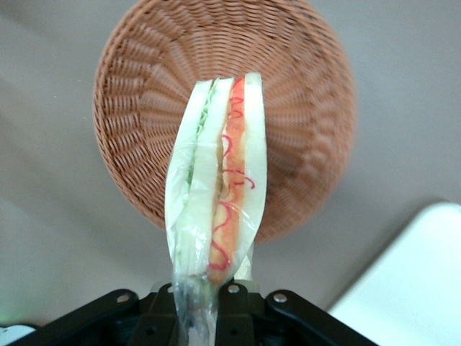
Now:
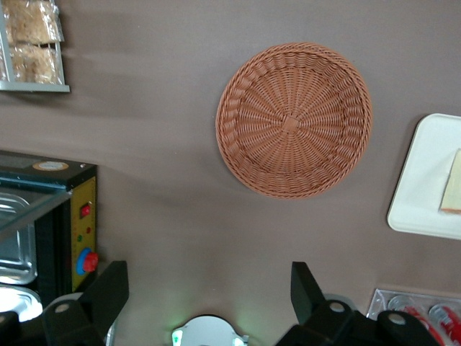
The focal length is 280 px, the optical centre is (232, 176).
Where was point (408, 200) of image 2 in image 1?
[360, 315]
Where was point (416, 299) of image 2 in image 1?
out of view
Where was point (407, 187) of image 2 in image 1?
[366, 295]
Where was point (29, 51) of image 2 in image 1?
out of view
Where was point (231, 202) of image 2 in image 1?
[109, 199]
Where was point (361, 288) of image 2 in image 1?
out of view
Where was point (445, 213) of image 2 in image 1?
out of view
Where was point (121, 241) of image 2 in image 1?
out of view
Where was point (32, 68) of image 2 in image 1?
out of view
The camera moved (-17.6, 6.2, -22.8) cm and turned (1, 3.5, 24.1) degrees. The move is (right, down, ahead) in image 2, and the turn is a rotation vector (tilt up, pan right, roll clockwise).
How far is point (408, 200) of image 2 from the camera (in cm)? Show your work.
Same point in image 1: (360, 315)
Lens distortion: small
Without the rotation = (360, 315) rotated by (-1, -3.5, -24.1) degrees = (386, 257)
Parallax in y = 257 - 200 = 57 px
Pixels from centre = 257 - 176 = 81 px
Depth = (focal length · move down - pixels from centre · move ahead) / parallax = (280 · 6.2 - 81 · (-22.8)) / 57 = (1736 - (-1846.8)) / 57 = 3582.8 / 57 = 62.9 cm
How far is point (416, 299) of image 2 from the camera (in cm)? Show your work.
Same point in image 1: out of view, so can't triangulate
Estimated depth ≈ 70.0 cm
